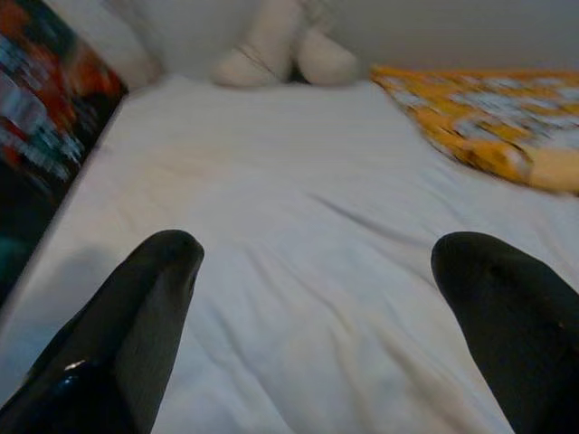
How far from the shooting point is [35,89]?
21.0cm

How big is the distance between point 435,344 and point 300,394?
115mm

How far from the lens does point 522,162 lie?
536mm

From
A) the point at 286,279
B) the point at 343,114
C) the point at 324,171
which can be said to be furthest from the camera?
the point at 343,114

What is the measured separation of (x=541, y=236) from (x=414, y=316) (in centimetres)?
20.9

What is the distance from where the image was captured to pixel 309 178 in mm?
559

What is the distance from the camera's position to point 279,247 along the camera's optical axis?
406mm

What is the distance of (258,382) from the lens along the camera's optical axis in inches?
11.46

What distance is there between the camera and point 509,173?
54.0 cm

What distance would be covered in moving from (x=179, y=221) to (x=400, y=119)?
0.59 m

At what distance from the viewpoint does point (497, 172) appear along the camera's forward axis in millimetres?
554

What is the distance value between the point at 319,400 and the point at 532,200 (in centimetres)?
39.6

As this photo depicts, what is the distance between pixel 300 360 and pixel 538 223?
1.100ft

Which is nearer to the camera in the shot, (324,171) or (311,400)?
(311,400)

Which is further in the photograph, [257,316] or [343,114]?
[343,114]

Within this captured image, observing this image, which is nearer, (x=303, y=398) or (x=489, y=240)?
(x=489, y=240)

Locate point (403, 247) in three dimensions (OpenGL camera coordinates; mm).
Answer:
(126, -35, -403)

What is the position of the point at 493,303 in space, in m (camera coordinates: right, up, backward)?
(0.043, -0.019, -0.077)

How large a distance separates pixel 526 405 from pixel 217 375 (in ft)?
0.87

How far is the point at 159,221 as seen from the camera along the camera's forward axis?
1.486 ft

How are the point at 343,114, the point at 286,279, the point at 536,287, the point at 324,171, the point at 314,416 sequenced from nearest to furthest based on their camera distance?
1. the point at 536,287
2. the point at 314,416
3. the point at 286,279
4. the point at 324,171
5. the point at 343,114

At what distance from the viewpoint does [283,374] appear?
292mm

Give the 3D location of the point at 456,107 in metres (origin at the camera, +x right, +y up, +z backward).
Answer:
(0.405, 0.260, -0.889)
